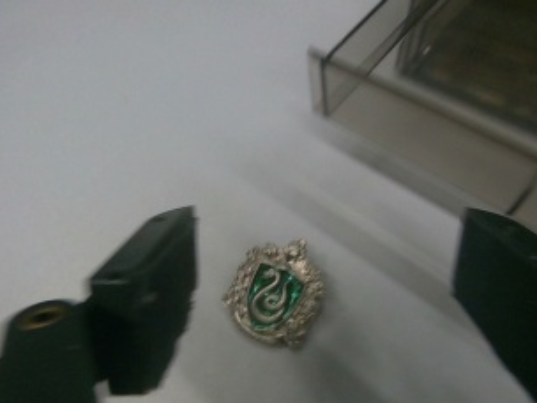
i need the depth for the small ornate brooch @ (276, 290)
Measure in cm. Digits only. 13.9
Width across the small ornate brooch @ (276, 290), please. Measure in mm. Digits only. 33
